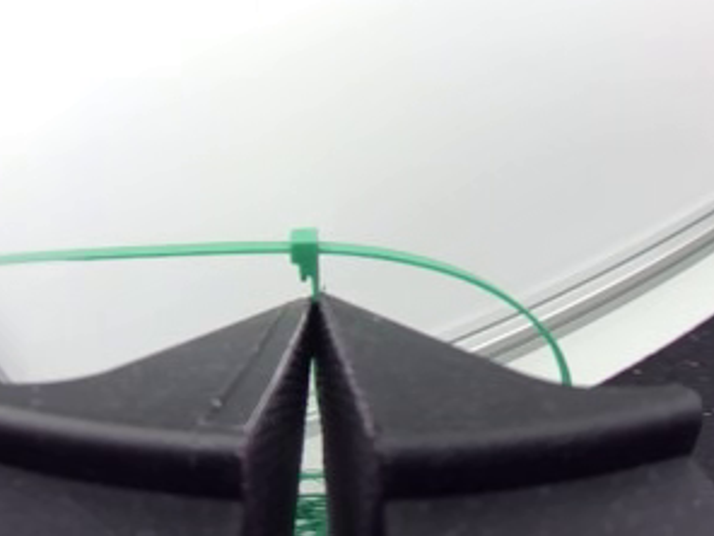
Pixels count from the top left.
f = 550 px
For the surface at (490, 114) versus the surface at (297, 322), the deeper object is the surface at (490, 114).
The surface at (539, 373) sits 52 cm from the camera.
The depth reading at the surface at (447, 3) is 38 cm.
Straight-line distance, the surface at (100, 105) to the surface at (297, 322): 35 cm.
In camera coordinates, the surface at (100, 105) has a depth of 36 cm.
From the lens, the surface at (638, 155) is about 50 cm away.
